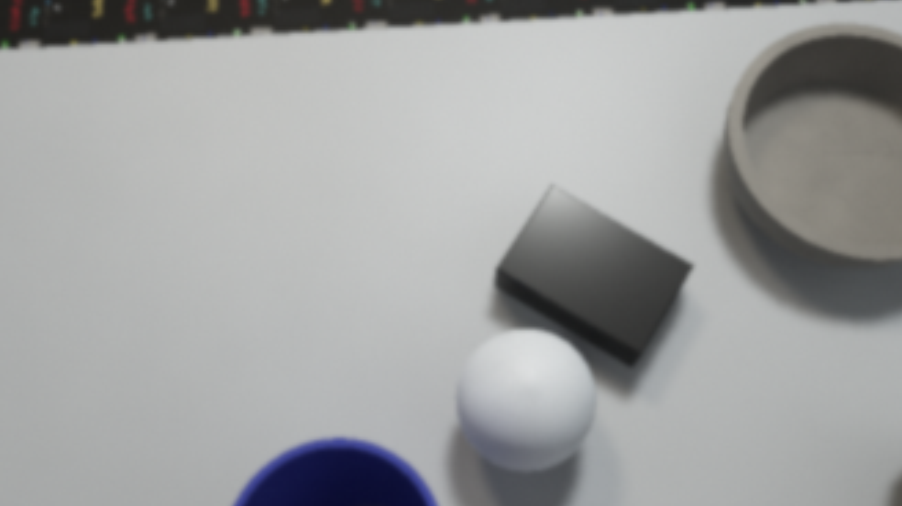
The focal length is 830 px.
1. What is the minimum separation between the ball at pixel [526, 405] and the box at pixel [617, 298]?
11 mm
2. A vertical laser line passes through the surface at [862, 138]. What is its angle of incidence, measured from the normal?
0 deg
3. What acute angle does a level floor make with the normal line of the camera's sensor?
68 deg
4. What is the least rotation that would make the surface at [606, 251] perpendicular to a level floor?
90 deg
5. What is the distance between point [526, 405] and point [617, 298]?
56 mm
